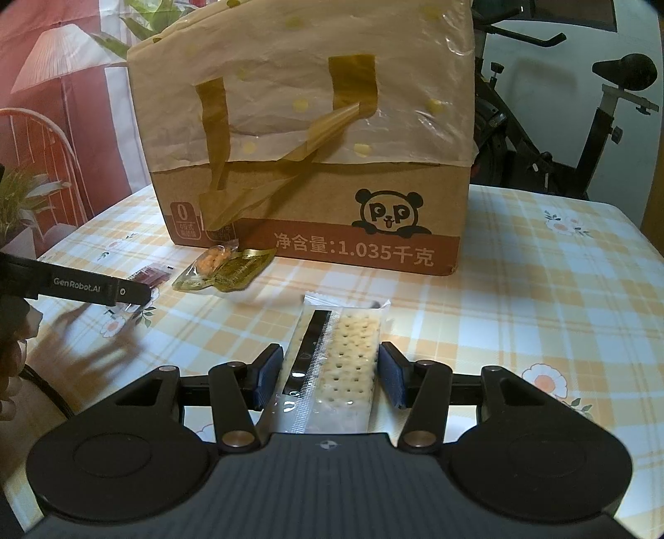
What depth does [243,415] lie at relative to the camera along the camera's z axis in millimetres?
65

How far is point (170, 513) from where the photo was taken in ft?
0.109

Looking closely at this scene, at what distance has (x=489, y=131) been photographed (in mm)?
976

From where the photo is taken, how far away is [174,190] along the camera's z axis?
266 mm

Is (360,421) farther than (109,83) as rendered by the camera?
No

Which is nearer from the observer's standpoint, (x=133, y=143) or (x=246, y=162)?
(x=246, y=162)

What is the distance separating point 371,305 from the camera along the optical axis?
0.206 meters

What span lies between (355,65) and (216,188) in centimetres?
15.1

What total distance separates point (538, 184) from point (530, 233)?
814mm

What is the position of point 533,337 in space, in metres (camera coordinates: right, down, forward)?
(0.128, 0.040, 0.160)

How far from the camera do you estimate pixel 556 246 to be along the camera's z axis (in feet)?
0.790

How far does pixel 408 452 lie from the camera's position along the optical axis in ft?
0.176

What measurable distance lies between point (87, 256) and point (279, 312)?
32.2 centimetres

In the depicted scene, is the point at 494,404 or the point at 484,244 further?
the point at 484,244

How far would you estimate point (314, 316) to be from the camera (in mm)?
153

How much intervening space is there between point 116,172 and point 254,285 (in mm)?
551

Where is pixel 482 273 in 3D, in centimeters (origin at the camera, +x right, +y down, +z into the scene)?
(12.0, -0.1, 22.0)
